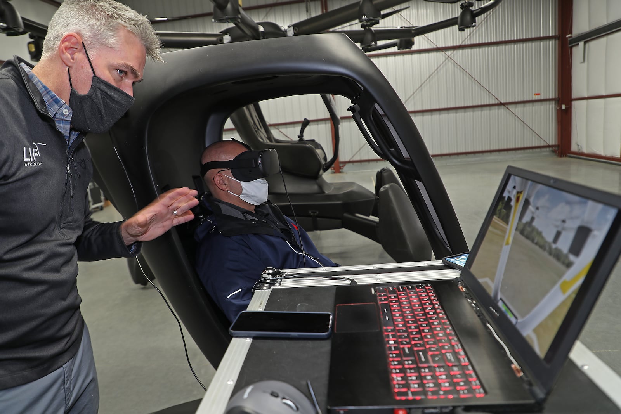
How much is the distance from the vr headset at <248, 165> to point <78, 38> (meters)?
0.673 meters.
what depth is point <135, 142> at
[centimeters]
161.6 centimeters.
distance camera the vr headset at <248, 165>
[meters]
1.799 meters.
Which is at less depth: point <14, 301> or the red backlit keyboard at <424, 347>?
The red backlit keyboard at <424, 347>.
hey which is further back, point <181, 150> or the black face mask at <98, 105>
Point <181, 150>.
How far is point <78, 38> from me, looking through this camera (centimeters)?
126.4 centimeters.
